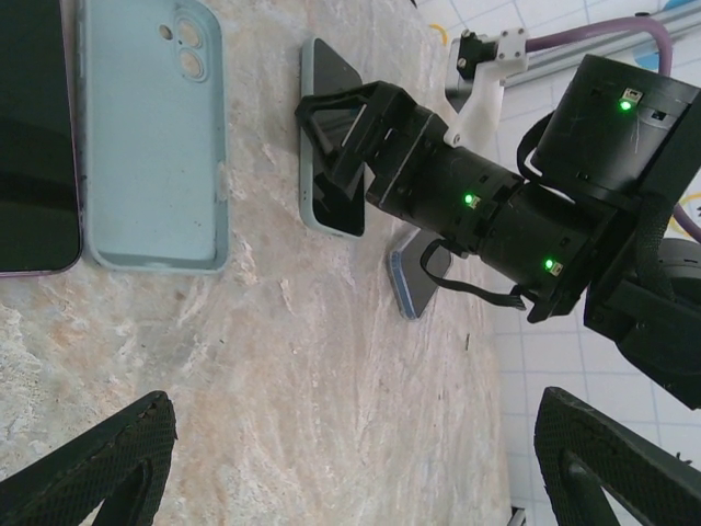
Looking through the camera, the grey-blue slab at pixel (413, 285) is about 0.41 m away.
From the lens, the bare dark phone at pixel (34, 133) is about 0.16 m away.
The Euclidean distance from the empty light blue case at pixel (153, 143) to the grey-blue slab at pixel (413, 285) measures 0.27 m.
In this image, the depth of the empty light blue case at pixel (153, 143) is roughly 0.21 m.
